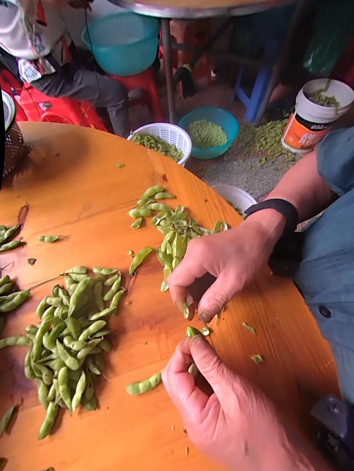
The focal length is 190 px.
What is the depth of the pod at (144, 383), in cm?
22.5
